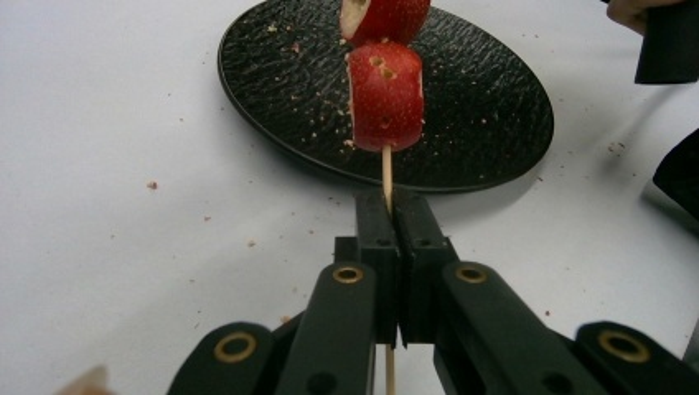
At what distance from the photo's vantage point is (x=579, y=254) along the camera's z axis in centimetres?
18.3

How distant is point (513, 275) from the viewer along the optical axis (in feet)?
0.552

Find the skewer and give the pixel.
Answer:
(384, 168)

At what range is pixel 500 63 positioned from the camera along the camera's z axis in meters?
0.259

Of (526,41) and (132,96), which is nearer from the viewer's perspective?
(132,96)

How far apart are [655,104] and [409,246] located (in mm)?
341

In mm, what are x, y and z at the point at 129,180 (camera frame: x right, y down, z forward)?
(-103, -8, 167)

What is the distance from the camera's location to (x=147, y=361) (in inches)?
4.81

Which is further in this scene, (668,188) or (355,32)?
(668,188)

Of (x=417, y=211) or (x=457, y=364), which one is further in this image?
(x=417, y=211)

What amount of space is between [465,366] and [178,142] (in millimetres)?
174

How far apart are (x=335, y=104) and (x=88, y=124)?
0.131 meters

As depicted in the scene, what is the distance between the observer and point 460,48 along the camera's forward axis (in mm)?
271

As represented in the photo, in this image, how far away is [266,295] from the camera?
0.143m

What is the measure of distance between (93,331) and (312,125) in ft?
0.423

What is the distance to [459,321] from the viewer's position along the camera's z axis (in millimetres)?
63

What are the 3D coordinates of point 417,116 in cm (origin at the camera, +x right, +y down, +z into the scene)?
(1.8, -2.2, 9.7)

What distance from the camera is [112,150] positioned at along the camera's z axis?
17.6 cm
